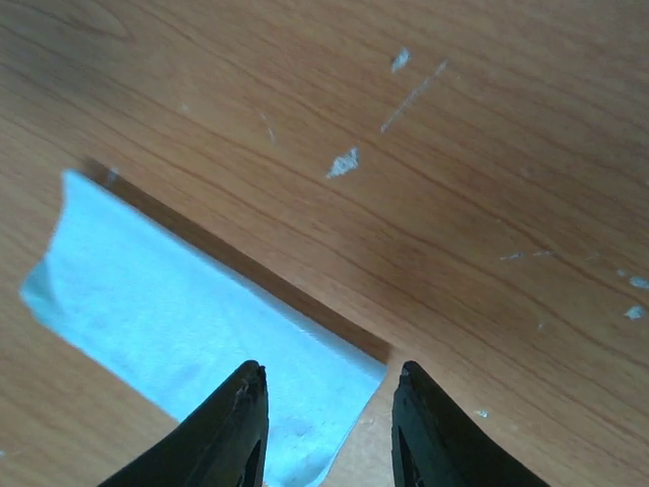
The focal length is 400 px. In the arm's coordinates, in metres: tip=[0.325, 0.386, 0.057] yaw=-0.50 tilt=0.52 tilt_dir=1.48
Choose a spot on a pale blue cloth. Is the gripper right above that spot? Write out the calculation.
Pale blue cloth: at (160, 314)
Where the gripper would land: (359, 334)
Offset right in the image ~ -0.078 m
Offset up in the image ~ 0.004 m
Image right, in the arm's axes = (cos(yaw), sin(yaw)) = (cos(-0.50), sin(-0.50)) = (0.878, -0.479)
Image up, in the arm's axes = (-sin(yaw), cos(yaw)) = (0.479, 0.878)
Move = offset right * image right + offset up * image up = -0.078 * (0.878, -0.479) + 0.004 * (0.479, 0.878) = (-0.067, 0.041) m
New position = tip + move = (0.325, 0.386) + (-0.067, 0.041) = (0.258, 0.427) m
Distance to move = sqrt((-0.067)**2 + 0.041**2) = 0.079 m
Lined up (within 0.02 m)? 0.079 >= 0.02, so no
